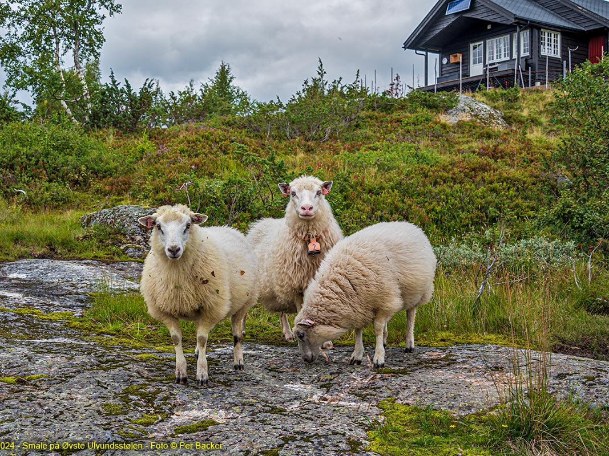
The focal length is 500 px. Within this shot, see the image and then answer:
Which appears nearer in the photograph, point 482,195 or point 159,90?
point 482,195

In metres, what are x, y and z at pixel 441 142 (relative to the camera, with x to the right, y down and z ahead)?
(4.95, -3.08, 18.26)

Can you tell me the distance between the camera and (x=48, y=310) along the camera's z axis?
6.27 metres

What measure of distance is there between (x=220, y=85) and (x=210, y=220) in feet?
64.6

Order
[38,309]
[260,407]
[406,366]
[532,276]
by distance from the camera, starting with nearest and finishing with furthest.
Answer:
[260,407]
[406,366]
[38,309]
[532,276]

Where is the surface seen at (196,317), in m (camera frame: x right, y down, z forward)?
(-0.99, 0.82, 4.59)

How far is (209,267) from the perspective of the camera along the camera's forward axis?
180 inches

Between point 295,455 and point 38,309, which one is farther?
point 38,309

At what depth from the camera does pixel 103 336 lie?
556 centimetres

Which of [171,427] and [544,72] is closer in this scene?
[171,427]

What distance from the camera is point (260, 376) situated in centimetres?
443

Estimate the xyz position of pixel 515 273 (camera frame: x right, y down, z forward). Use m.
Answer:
(3.35, 0.72, 8.03)

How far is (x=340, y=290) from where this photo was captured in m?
4.94

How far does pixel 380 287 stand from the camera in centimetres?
491

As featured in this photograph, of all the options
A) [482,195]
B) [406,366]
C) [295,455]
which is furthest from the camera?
[482,195]

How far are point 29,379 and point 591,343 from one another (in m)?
5.76

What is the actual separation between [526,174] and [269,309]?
413 inches

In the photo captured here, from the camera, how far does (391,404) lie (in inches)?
142

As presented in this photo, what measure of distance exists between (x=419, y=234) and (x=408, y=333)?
1.17 metres

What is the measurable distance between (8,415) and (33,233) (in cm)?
838

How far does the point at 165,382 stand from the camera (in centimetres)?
400

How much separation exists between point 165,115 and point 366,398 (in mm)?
19244

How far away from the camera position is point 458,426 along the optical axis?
3195mm
